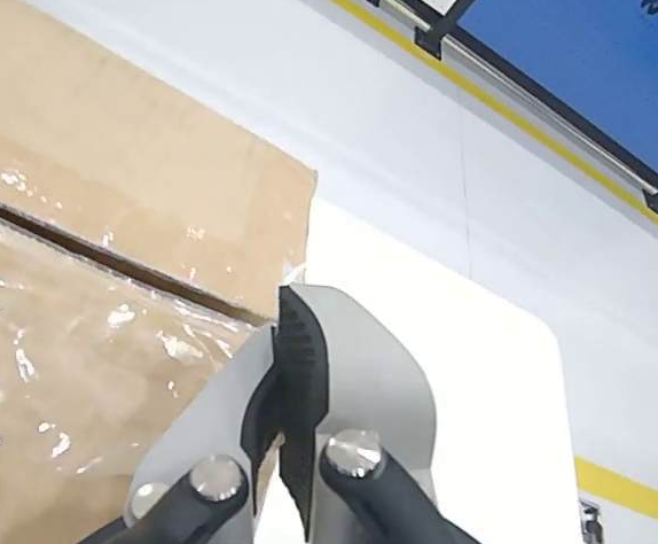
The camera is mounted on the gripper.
What's the distance to the spot at pixel (201, 533) from the camera position? In cm, please. Answer: 7.5 cm
Compute the depth of the spot at pixel (224, 63) in camera coordinates. In cm, please. Answer: 164.2 cm
At what distance from the camera does the spot at pixel (81, 243) appear? In cm, please. Answer: 18.2 cm
what depth is the spot at pixel (335, 398) at
In cm, please. Answer: 9.5 cm
Need to know the nearer one: the spot at pixel (488, 488) or the spot at pixel (78, 197). Answer: The spot at pixel (78, 197)
Please report the distance between the lens and the spot at pixel (601, 358). In cm, please. Answer: 192.1 cm
